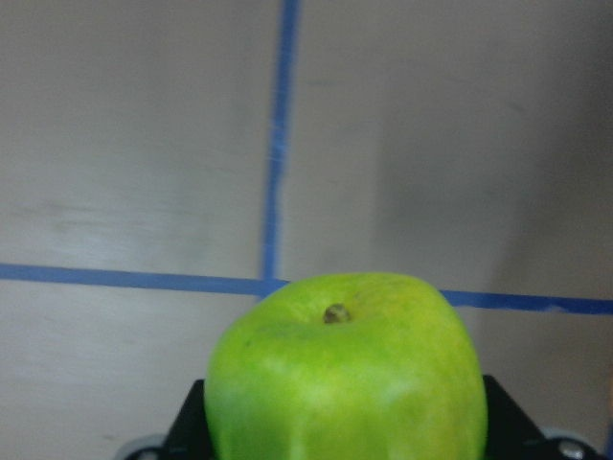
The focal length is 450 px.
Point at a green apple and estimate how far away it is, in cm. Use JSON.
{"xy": [350, 366], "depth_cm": 13.3}
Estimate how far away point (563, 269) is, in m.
0.267
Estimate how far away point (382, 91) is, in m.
0.244
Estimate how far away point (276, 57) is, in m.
0.240
